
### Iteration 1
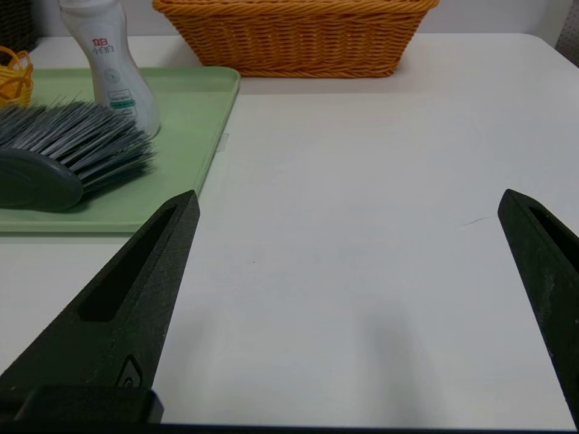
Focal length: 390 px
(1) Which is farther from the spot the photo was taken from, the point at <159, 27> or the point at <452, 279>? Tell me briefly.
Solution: The point at <159, 27> is farther.
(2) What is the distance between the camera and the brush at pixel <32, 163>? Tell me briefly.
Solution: Roughly 26.0cm.
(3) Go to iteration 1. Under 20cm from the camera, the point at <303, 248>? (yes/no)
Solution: no

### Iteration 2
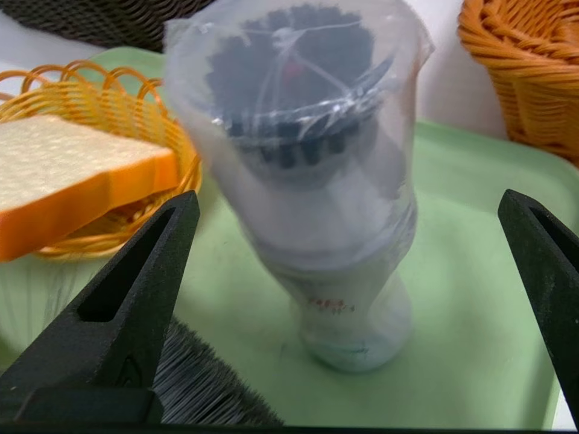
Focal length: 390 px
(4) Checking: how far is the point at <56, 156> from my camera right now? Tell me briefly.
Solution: 20.1cm.
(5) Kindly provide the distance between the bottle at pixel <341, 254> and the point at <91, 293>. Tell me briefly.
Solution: My estimate is 5.1cm.

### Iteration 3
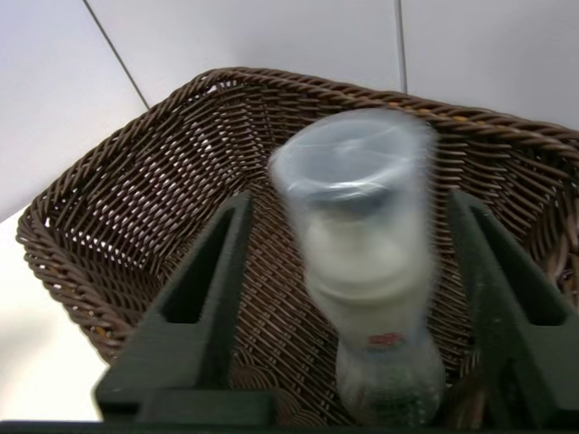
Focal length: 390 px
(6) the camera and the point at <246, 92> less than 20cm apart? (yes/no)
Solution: no
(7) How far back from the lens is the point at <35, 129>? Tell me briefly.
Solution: 45.9cm.
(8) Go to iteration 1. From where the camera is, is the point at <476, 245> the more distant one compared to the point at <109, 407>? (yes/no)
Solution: yes
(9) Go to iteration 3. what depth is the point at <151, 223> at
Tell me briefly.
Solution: Close to 31.3cm.

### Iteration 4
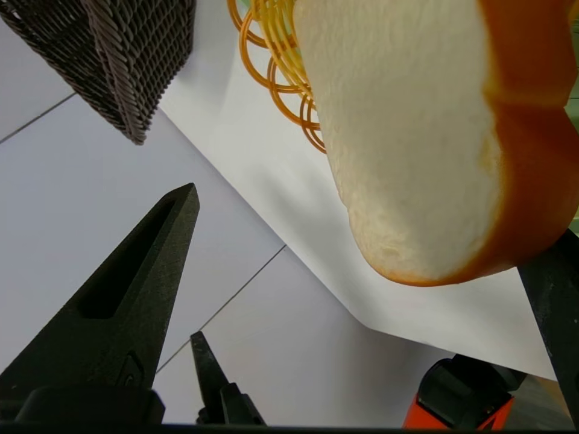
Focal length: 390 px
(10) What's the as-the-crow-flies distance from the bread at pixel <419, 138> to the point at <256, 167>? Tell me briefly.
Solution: approx 40.5cm

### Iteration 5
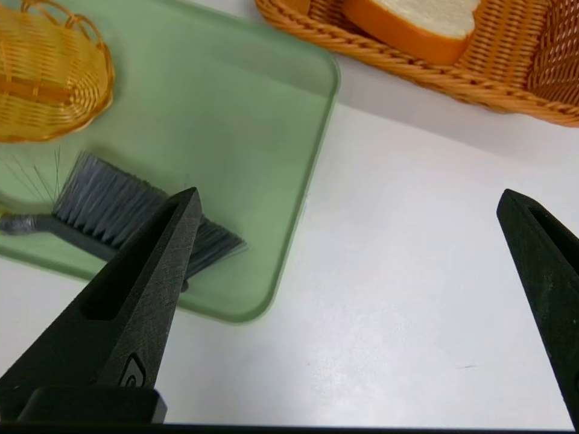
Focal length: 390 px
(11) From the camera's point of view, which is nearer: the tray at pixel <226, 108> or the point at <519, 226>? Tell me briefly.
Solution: The point at <519, 226>, it seems.
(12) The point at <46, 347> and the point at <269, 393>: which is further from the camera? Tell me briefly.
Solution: The point at <269, 393> is farther.
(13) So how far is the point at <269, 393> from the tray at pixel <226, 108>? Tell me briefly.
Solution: I'd say 26.4cm.

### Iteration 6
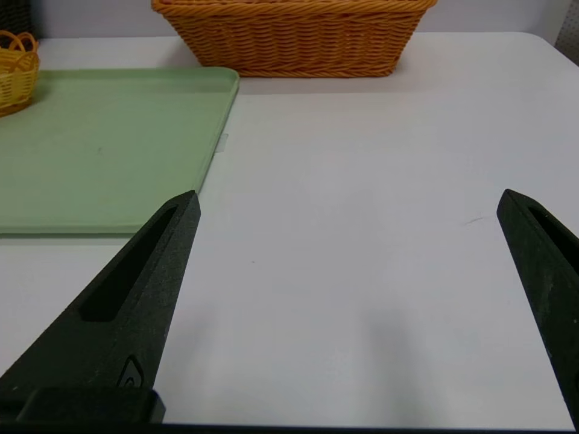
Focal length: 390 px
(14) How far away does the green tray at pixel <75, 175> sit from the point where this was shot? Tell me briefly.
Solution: Close to 32.6cm.
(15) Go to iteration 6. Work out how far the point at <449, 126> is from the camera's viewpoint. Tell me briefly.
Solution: About 35.5cm.
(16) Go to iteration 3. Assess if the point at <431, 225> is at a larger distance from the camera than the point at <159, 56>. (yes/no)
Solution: no
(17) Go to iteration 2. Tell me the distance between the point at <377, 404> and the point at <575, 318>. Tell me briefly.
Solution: Roughly 10.9cm.
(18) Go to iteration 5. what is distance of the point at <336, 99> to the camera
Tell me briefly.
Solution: About 37.5cm.
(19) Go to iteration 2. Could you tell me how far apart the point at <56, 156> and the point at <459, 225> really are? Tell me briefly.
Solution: I'd say 20.9cm.
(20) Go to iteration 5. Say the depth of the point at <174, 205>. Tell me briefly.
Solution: The camera is 10.8cm from the point at <174, 205>.
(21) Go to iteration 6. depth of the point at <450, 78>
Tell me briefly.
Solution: Approximately 43.6cm.
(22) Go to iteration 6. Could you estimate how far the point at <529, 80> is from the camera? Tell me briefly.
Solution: That's 42.4cm.
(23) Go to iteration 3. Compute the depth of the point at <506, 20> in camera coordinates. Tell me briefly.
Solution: 16.5cm.
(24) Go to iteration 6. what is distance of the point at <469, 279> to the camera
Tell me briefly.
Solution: Approximately 22.4cm.
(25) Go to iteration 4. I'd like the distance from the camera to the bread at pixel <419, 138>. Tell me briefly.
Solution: I'd estimate 10.9cm.
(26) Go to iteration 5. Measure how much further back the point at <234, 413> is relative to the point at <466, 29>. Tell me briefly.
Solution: Just about 6.4cm.
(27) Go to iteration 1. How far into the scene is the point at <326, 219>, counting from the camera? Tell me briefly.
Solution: Looks like 27.1cm.
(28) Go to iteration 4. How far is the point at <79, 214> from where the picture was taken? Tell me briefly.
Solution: 60.1cm, roughly.
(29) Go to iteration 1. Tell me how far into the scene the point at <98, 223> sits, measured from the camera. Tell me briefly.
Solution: It's about 27.1cm away.
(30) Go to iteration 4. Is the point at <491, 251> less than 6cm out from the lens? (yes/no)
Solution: no
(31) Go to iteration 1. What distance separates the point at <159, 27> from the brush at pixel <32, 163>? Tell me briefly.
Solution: Roughly 41.6cm.
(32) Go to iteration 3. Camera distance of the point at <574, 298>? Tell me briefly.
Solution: I'd say 12.3cm.
